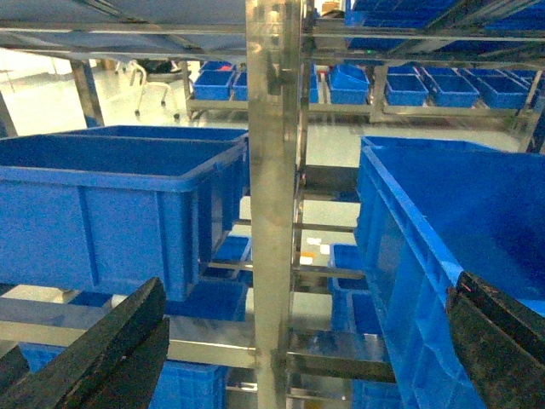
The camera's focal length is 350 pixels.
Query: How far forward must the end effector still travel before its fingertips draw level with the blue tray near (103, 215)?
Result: That'd be 293 millimeters.
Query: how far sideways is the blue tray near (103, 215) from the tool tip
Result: My estimate is 227 millimeters to the left.
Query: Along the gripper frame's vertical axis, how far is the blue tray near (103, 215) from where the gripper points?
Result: The gripper should go 151 millimeters down.
